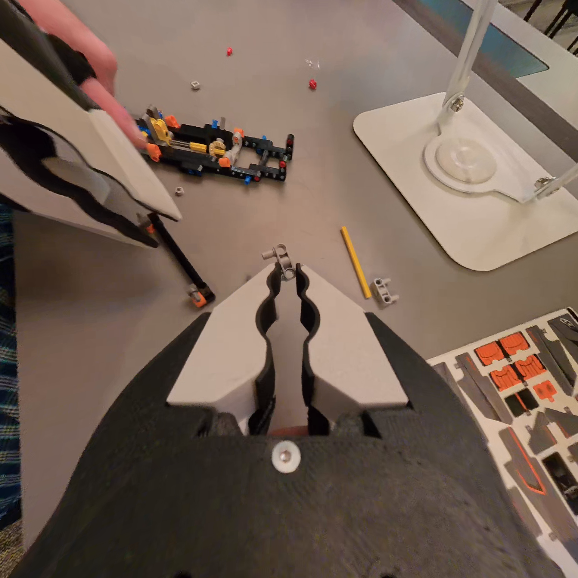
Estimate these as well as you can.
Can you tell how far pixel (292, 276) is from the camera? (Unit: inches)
Approximately 6.0 inches.
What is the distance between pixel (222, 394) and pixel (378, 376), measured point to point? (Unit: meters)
Close to 0.044 meters.
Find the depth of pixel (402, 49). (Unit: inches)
I'd estimate 14.0 inches.
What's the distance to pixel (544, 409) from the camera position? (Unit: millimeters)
It's roughly 178 millimeters from the lens.
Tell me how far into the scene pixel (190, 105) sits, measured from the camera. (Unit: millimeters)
287 millimeters or so.
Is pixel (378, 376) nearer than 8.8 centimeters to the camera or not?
yep
